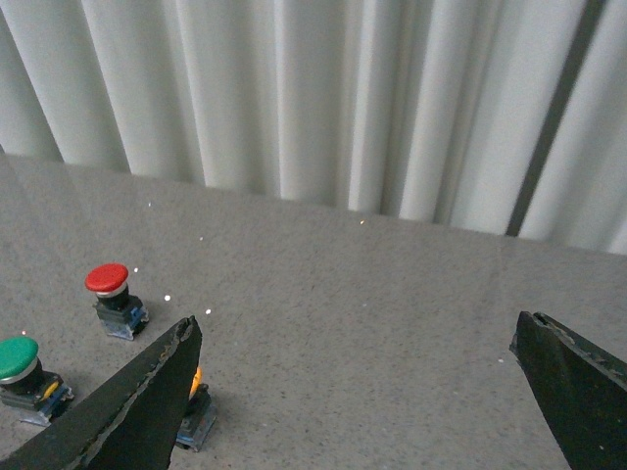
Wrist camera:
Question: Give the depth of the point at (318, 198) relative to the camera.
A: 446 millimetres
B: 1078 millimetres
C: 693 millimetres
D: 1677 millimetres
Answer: C

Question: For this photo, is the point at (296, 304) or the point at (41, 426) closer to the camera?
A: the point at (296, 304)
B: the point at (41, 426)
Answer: B

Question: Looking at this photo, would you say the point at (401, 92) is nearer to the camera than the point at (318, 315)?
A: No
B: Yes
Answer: A

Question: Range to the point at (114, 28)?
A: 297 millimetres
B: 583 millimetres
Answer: B

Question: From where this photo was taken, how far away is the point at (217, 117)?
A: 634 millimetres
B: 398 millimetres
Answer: A

